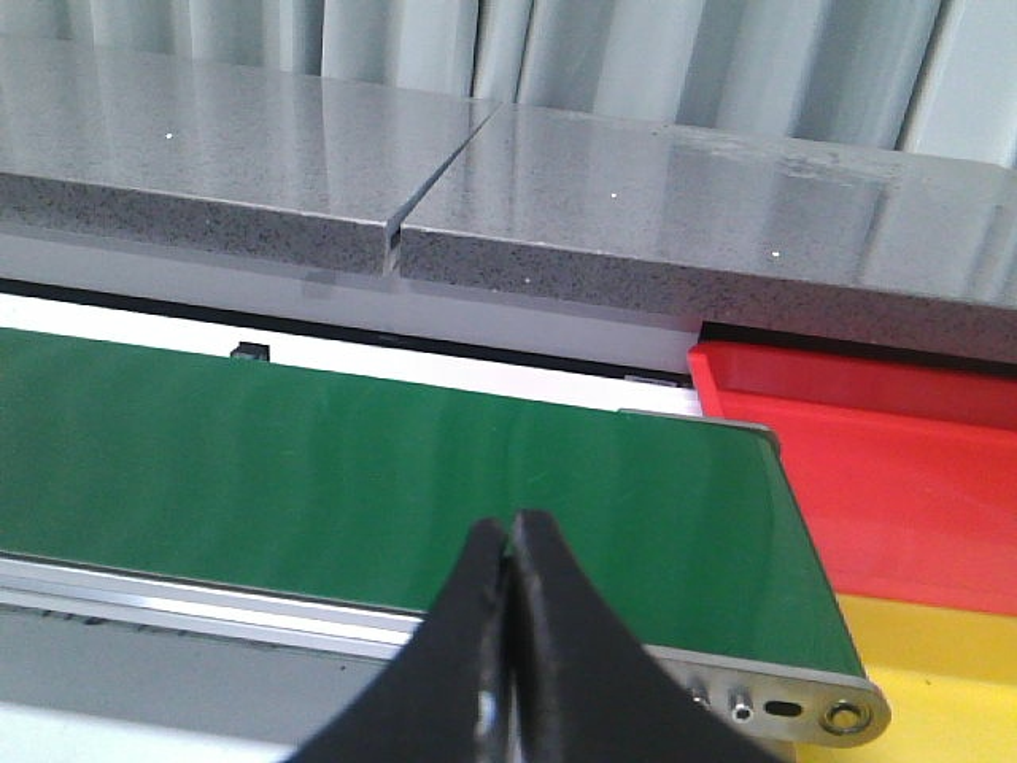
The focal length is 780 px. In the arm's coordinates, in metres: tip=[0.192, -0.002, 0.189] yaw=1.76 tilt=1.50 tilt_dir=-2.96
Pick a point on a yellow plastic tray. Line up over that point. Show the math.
Yellow plastic tray: pixel (944, 663)
Where the gripper would land: below the image
Error right in the image ≈ 0.202 m
Error up in the image ≈ 0.166 m
Image right, in the arm's axes = (cos(yaw), sin(yaw)) = (cos(1.76), sin(1.76)) = (-0.188, 0.982)
Image up, in the arm's axes = (-sin(yaw), cos(yaw)) = (-0.982, -0.188)
Move = error right * image right + error up * image up = 0.202 * (-0.188, 0.982) + 0.166 * (-0.982, -0.188) = (-0.201, 0.167) m
New position = tip + move = (0.192, -0.002) + (-0.201, 0.167) = (-0.009, 0.165) m
Distance to move = sqrt((-0.201)^2 + 0.167^2) = 0.261 m
Lined up before the move (within 0.02 m)? 0.261 >= 0.02, so no
